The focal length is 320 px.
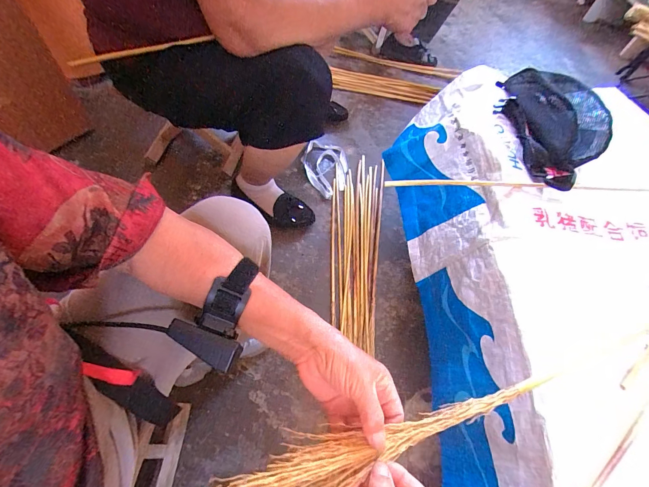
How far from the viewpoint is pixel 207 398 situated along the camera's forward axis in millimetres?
604

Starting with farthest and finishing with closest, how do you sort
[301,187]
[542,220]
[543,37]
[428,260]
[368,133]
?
[543,37], [368,133], [301,187], [428,260], [542,220]

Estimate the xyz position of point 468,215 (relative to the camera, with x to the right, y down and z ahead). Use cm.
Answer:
(27.5, -5.3, 60.2)

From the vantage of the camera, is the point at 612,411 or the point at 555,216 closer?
the point at 612,411

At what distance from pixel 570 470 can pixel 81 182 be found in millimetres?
564

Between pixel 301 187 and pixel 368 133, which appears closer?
pixel 301 187

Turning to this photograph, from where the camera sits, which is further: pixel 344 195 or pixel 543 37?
pixel 543 37

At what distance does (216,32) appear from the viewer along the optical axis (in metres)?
0.471

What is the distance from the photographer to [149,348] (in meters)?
0.371

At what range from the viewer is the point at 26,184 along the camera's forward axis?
200mm

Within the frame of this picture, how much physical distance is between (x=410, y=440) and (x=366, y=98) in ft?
3.851

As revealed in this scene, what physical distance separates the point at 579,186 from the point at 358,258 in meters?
0.470

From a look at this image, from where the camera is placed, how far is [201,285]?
0.296 metres

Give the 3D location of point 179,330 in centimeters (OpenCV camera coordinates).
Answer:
(-13.9, 8.3, 30.2)

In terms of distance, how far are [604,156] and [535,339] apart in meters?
0.411

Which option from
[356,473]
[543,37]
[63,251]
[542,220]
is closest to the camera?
[63,251]

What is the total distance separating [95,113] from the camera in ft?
2.705

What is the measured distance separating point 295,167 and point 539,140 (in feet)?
2.013

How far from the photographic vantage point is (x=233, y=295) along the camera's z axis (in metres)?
0.295

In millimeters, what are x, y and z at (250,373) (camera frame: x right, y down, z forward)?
(-151, 265, 645)

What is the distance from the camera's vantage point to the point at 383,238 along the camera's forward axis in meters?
0.868

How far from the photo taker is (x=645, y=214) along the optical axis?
0.566 meters
